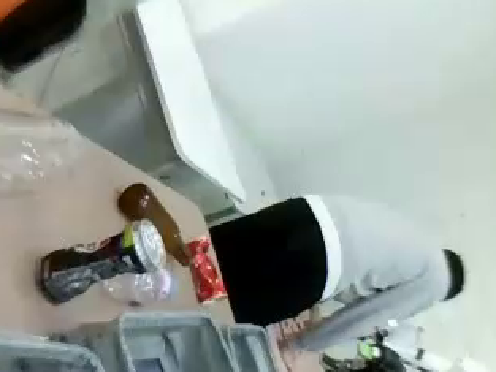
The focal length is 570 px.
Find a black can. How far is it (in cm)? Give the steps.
Location: (67, 273)
Opposite edges: (38, 283), (160, 240)
Span in pixels = √((160 − 38)² + (283 − 240)²) = 129 px
Physical span ≈ 13.8 cm
Depth = focal length × physical span ÷ span in pixels = 570 × 13.8 ÷ 129 = 61.0 cm
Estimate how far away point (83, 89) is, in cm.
221.1
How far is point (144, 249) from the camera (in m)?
0.57
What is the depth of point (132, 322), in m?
0.59
